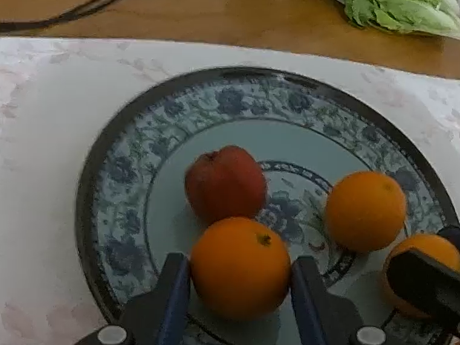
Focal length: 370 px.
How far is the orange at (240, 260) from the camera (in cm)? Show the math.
True span ≈ 3.4 cm
Edge pixels: (240, 216), (240, 319)
Span in pixels = 319 − 216 = 103 px
Distance = focal length × true span / span in pixels = 370 × 3.4 / 103 = 12.2 cm
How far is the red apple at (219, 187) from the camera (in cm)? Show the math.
True span ≈ 3.0 cm
Edge pixels: (187, 199), (262, 173)
Span in pixels = √((262 − 187)² + (199 − 173)²) = 79 px
Distance = focal length × true span / span in pixels = 370 × 3.0 / 79 = 14.1 cm
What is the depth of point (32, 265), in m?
0.126
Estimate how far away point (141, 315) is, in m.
0.086
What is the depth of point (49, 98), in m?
0.186
